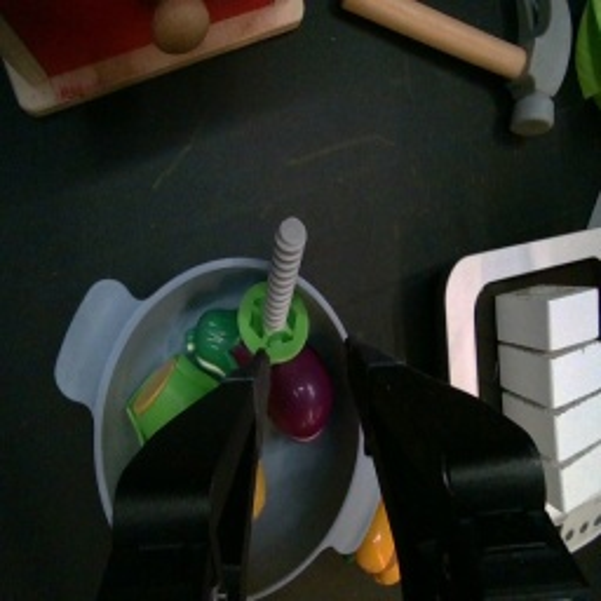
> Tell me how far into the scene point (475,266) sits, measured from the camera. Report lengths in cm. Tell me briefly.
23.2 cm.
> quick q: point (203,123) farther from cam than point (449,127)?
no
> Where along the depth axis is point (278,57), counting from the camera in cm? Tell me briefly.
It's about 21.6 cm away.
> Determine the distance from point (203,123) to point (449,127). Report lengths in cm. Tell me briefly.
Straight line: 16.1 cm.
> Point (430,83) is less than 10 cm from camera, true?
no
